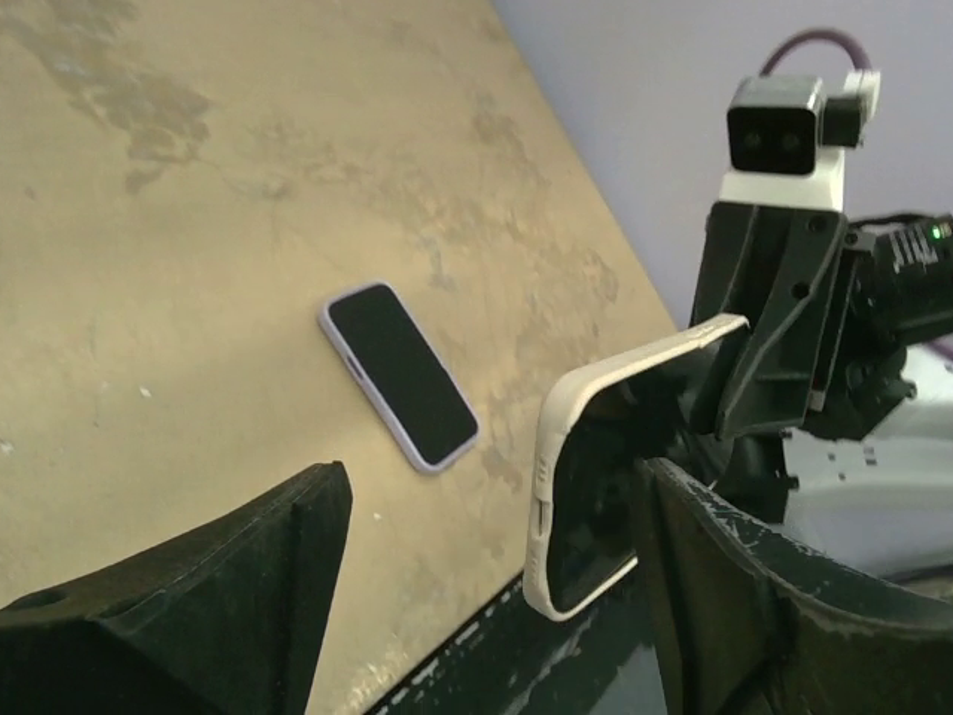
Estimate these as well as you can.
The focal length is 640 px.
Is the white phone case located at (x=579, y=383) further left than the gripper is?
no
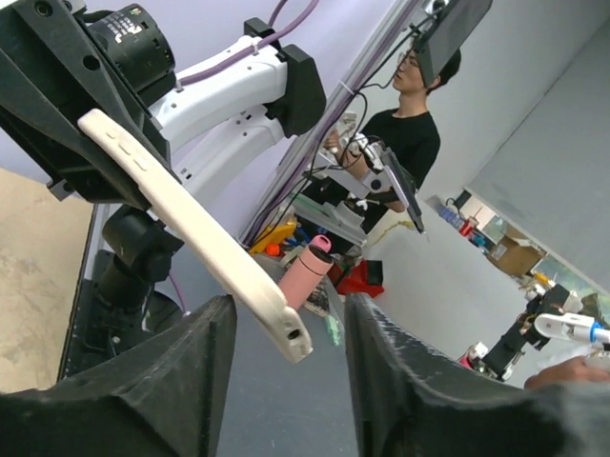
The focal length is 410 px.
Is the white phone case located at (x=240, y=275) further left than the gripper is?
yes
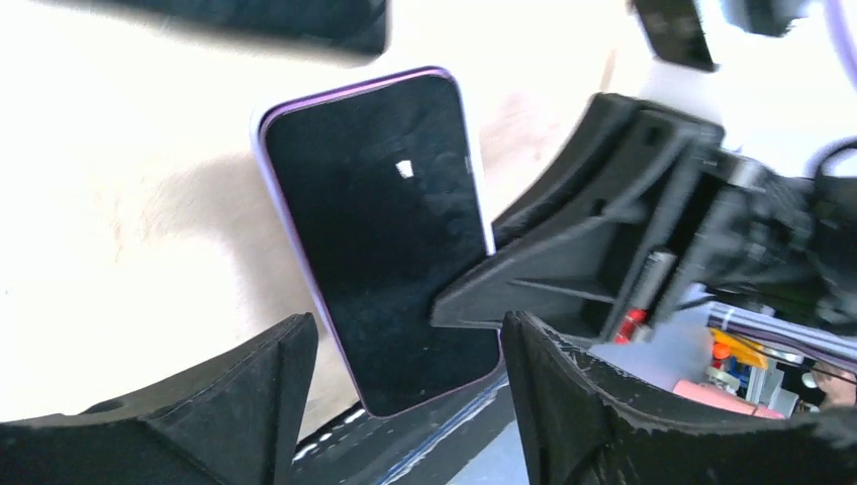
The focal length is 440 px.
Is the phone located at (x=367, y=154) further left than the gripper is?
yes
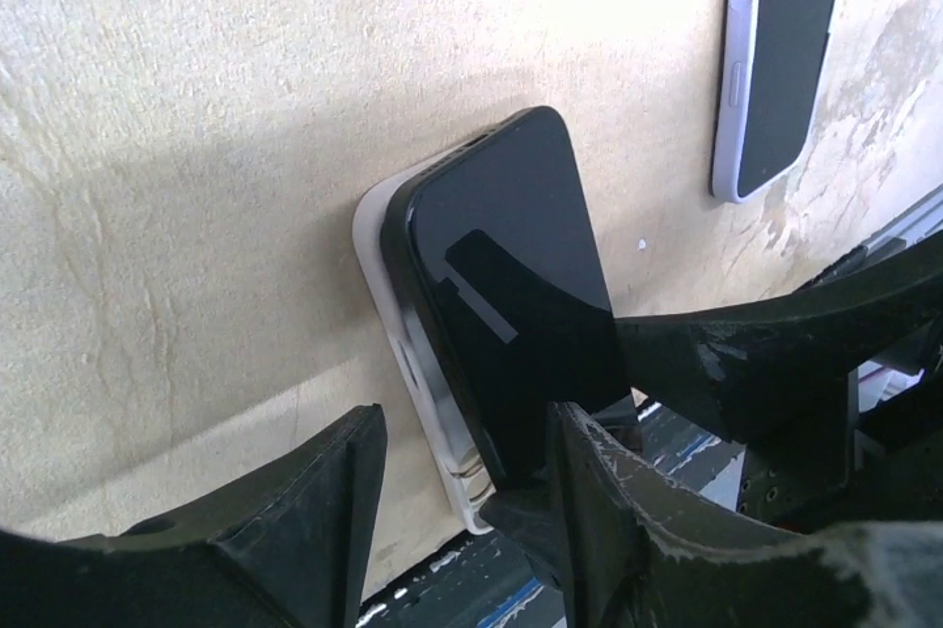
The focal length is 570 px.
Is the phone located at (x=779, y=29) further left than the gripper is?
no
